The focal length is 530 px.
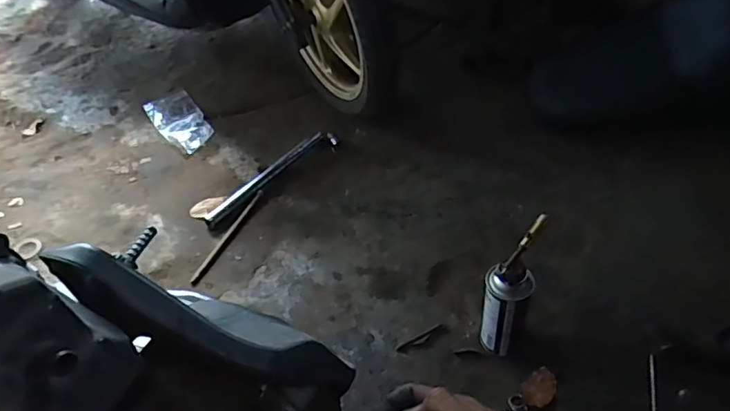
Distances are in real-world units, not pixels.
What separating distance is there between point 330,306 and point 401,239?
19.6 centimetres

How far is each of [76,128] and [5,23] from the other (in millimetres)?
783

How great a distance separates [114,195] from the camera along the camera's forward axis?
116.7 centimetres

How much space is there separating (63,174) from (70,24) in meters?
0.763

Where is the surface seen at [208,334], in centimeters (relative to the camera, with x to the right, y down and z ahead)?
(-9.7, 8.0, 32.9)

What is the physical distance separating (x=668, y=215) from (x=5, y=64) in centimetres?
177.1

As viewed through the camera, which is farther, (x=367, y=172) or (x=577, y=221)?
(x=367, y=172)

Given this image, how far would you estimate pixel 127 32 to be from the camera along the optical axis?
5.499 feet

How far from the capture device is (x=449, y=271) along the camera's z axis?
95.5 centimetres

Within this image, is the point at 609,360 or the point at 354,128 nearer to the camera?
the point at 609,360

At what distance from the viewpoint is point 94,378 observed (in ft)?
0.968

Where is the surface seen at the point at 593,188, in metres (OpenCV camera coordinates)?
(0.490, -0.036, 1.127)

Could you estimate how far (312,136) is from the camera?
1226mm

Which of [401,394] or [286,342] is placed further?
[401,394]

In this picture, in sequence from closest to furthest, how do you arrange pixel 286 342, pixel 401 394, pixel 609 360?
pixel 286 342 < pixel 401 394 < pixel 609 360

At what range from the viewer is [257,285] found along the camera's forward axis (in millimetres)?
977

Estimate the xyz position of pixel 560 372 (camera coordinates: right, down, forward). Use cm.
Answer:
(29.5, 25.2, 78.3)

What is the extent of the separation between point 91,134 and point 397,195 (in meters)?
0.768

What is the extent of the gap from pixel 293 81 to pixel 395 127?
507 mm

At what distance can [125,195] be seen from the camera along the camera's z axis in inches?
45.88

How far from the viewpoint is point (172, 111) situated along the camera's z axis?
136.0cm

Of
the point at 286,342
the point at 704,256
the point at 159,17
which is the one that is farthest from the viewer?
the point at 159,17

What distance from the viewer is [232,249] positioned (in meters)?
1.034
